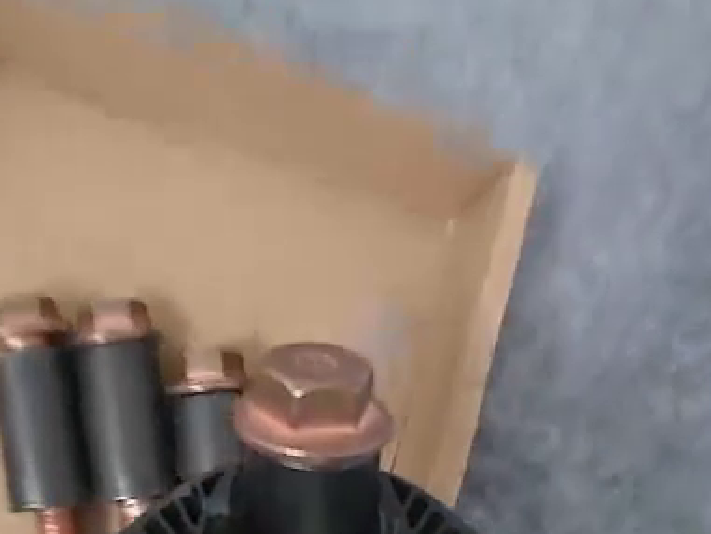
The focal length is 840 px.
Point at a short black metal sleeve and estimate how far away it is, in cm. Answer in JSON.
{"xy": [34, 393], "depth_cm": 18.2}
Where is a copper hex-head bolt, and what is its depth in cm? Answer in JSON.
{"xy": [21, 320], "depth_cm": 18.4}
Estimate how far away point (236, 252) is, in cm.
21.5
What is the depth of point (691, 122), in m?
0.25
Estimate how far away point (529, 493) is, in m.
0.21
